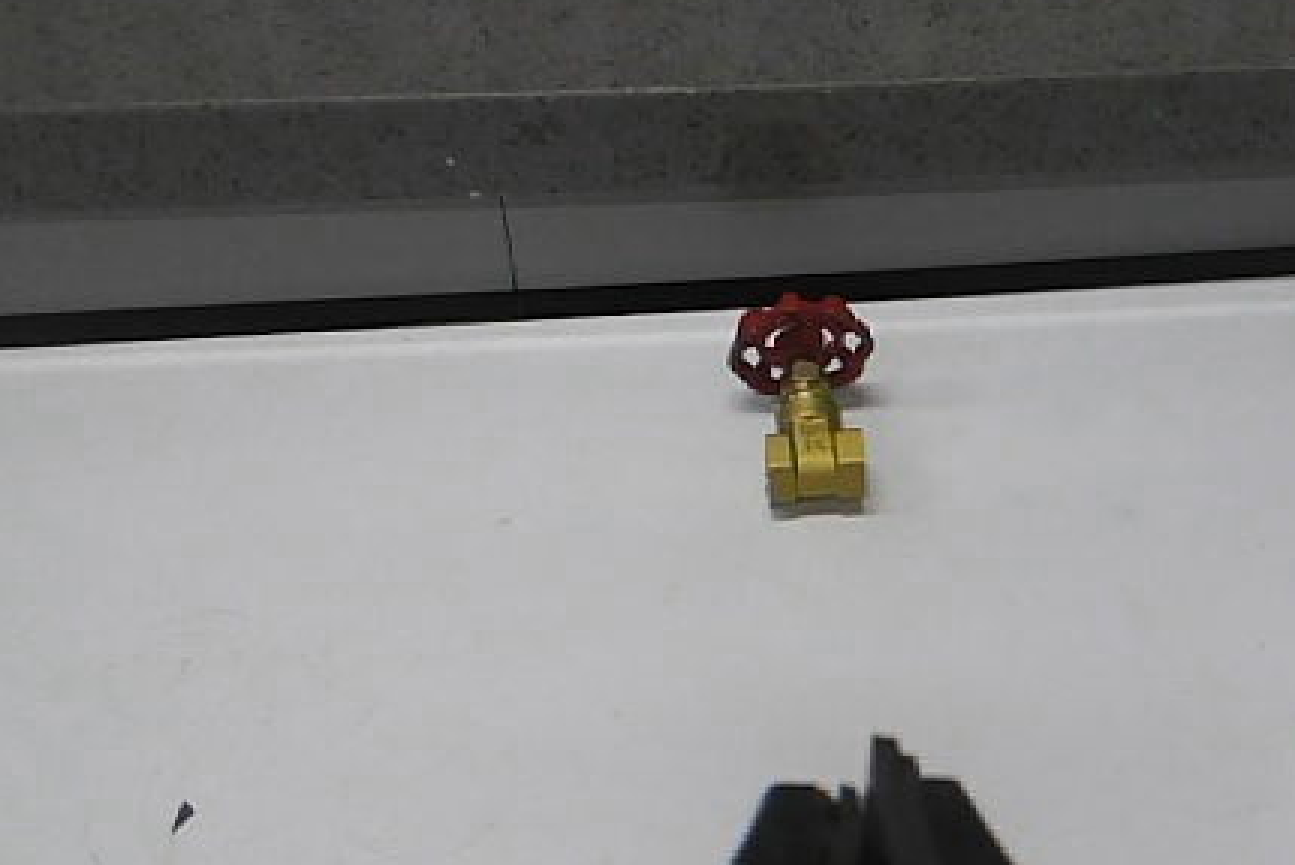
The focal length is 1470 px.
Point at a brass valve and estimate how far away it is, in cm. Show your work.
Location: (799, 351)
Opposite edges: (801, 299), (801, 501)
Span in the image = 501 - 299 = 202 px
True span: about 7.2 cm
Depth = focal length * true span / span in the image = 1470 * 7.2 / 202 = 52.4 cm
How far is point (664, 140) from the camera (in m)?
0.537
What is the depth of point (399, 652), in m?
0.457
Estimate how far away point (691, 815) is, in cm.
41.5
